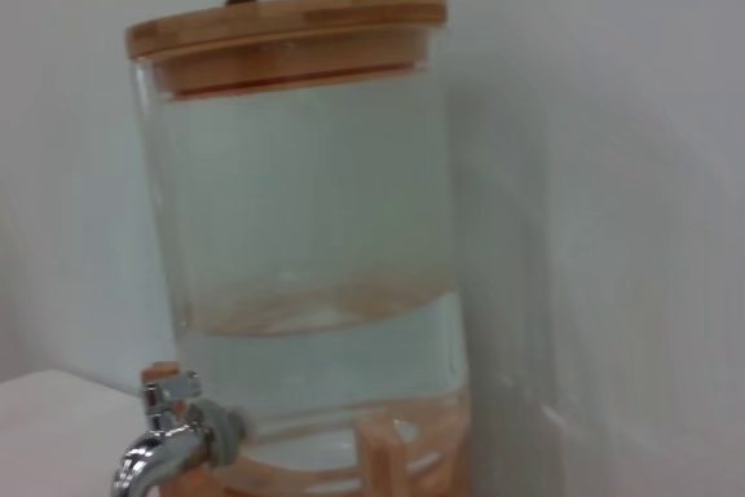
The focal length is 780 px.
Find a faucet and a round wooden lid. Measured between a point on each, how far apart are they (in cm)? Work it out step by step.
Faucet: at (192, 431), depth ~ 36.4 cm
Round wooden lid: at (255, 22), depth ~ 32.1 cm
Difference in the image plane ~ 18.0 cm
Depth difference = 36.4 - 32.1 = 4.3 cm
Distance = sqrt(difference in the image plane**2 + depth difference**2) = sqrt(18.0**2 + 4.3**2) = 18.5 cm
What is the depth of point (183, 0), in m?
0.621
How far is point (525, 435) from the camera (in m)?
0.493
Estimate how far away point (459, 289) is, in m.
0.500
